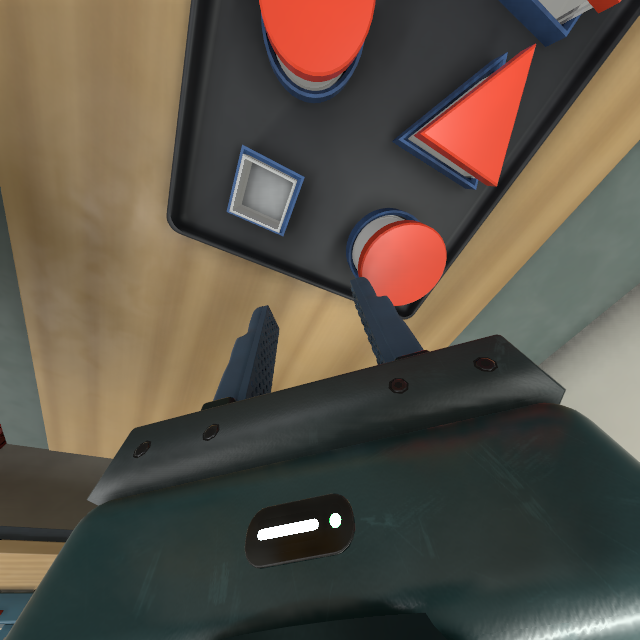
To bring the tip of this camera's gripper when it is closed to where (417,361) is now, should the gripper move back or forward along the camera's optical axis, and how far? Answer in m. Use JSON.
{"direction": "back", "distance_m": 0.090}

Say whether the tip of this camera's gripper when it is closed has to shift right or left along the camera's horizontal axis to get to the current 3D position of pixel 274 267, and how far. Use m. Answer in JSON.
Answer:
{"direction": "left", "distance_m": 0.031}

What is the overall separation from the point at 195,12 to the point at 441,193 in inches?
6.86

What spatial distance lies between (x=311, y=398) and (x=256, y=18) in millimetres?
195

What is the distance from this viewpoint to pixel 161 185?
171mm

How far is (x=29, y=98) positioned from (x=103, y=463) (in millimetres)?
1913

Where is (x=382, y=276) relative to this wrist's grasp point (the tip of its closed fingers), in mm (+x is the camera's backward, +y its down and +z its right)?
(-8, -20, 47)

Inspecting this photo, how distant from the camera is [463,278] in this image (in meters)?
0.231

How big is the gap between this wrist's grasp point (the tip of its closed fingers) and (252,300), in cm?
9.5

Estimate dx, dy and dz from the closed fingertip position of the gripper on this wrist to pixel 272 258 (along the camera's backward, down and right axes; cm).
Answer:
(-4.2, -4.1, -3.4)

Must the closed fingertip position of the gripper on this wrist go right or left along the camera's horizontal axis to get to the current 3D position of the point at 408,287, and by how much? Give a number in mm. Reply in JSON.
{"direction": "right", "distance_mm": 67}

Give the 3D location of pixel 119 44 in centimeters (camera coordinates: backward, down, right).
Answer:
(-13.4, -15.6, -11.3)

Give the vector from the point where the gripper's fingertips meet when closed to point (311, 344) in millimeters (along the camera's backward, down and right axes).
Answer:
(-108, 36, -5)

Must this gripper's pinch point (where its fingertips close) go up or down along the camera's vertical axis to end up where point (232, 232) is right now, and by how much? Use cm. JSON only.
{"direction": "up", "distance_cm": 5.8}

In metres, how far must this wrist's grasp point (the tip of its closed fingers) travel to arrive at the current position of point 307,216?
0.075

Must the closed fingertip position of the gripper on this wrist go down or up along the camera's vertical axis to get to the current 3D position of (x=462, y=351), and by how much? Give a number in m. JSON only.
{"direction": "down", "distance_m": 0.017}

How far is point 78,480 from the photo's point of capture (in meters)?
1.283

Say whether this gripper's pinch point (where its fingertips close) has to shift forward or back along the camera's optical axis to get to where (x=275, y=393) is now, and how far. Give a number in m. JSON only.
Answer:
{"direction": "back", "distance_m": 0.085}

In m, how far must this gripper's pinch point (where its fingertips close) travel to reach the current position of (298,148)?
0.105

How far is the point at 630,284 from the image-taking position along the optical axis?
261 mm
